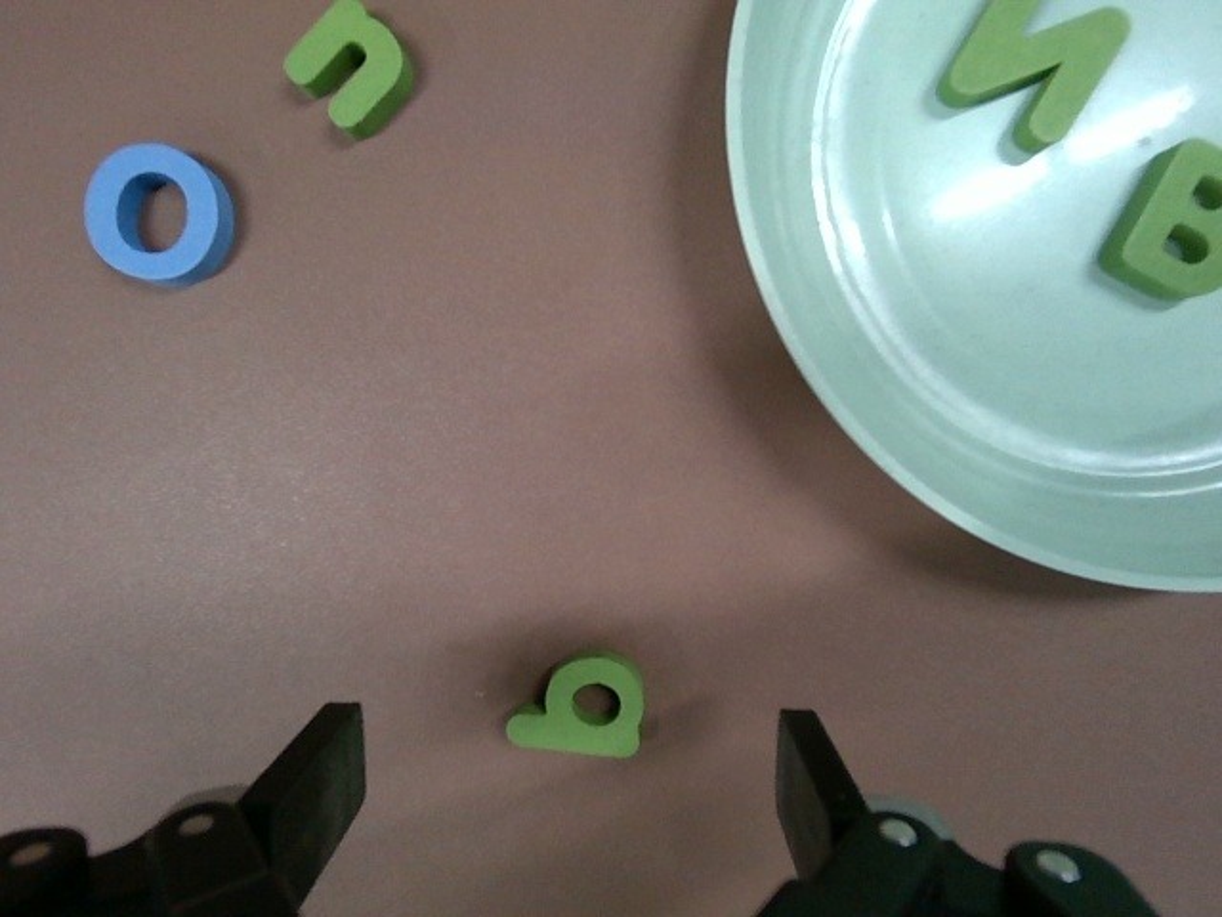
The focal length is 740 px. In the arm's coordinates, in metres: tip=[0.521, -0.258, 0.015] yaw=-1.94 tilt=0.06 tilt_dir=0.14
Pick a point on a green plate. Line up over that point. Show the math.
Green plate: at (1037, 396)
Going straight down, the gripper lands at: (575, 726)
Error right in the image ≈ 0.111 m
Error up in the image ≈ 0.076 m
Image right, in the arm's axes = (cos(yaw), sin(yaw)) = (cos(-1.94), sin(-1.94)) = (-0.361, -0.933)
Image up, in the arm's axes = (-sin(yaw), cos(yaw)) = (0.933, -0.361)
Move = error right × image right + error up × image up = 0.111 × (-0.361, -0.933) + 0.076 × (0.933, -0.361) = (0.031, -0.131) m
Target = tip + move = (0.521, -0.258) + (0.031, -0.131) = (0.552, -0.389) m
Length of the move = √(0.031² + (-0.131)²) = 0.135 m
Lined up before the move (within 0.02 m)? 0.135 ≥ 0.02, so no
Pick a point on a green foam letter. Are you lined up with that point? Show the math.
Green foam letter: at (999, 62)
Going straight down, the gripper lands at: (575, 726)
Error right in the image ≈ 0.100 m
Error up in the image ≈ 0.150 m
Image right, in the arm's axes = (cos(yaw), sin(yaw)) = (cos(-1.94), sin(-1.94)) = (-0.361, -0.933)
Image up, in the arm's axes = (-sin(yaw), cos(yaw)) = (0.933, -0.361)
Move = error right × image right + error up × image up = 0.100 × (-0.361, -0.933) + 0.150 × (0.933, -0.361) = (0.104, -0.147) m
Target = tip + move = (0.521, -0.258) + (0.104, -0.147) = (0.625, -0.405) m
Length of the move = √(0.104² + (-0.147)²) = 0.180 m
Lined up (within 0.02 m)? 0.180 ≥ 0.02, so no
